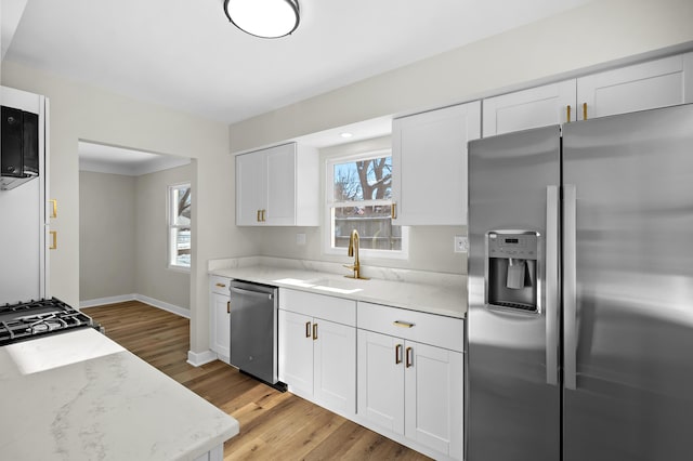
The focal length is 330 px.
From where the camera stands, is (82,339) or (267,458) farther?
(267,458)

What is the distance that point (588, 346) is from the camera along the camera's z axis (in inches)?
50.0

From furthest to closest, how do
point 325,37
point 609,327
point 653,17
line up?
1. point 325,37
2. point 653,17
3. point 609,327

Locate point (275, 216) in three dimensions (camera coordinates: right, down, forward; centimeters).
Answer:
(-69, -13, 321)

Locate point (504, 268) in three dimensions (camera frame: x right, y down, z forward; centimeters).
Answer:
(72, 18, 150)

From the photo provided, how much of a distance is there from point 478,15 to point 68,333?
243cm

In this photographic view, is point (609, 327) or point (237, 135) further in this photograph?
point (237, 135)

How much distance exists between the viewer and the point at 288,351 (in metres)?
2.63

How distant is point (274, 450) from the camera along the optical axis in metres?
2.01

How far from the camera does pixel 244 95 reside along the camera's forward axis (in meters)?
2.78

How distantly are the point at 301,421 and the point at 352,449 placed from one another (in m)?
0.45

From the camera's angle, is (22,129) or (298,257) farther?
(298,257)

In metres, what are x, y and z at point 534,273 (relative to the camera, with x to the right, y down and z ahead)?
(0.80, 0.18, 1.40)

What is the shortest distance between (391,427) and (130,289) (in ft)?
18.8

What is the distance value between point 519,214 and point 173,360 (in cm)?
345

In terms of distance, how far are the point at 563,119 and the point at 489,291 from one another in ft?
3.21

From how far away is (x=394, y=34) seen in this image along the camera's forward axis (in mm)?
1873

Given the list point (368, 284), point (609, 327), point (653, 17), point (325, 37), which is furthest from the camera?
point (368, 284)

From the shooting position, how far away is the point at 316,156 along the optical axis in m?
3.27

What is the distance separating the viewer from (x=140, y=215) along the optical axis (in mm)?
5906

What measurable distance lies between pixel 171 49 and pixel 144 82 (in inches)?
26.0

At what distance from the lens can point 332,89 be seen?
8.50 feet

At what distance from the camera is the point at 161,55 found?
7.00 feet
